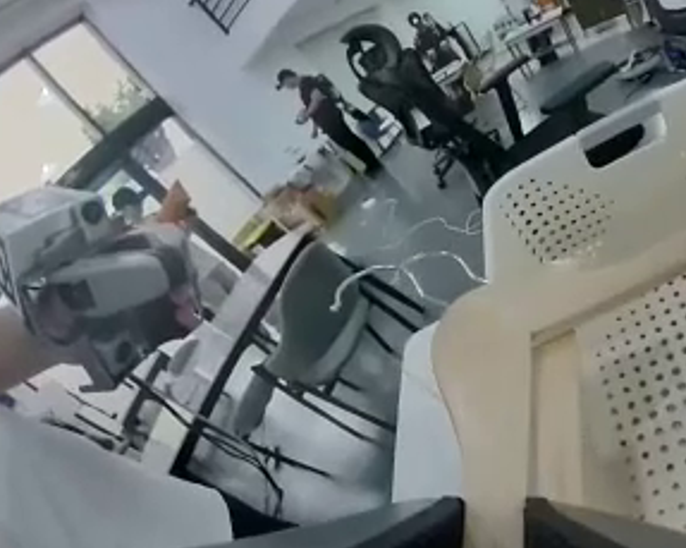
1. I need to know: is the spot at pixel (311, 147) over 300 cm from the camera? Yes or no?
yes
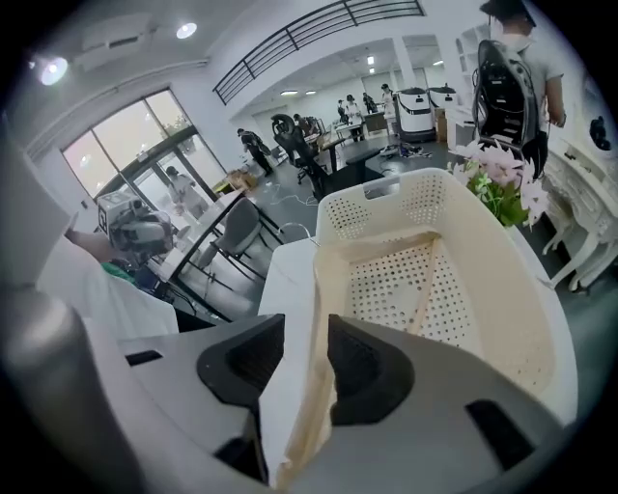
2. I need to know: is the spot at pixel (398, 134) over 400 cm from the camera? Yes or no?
no
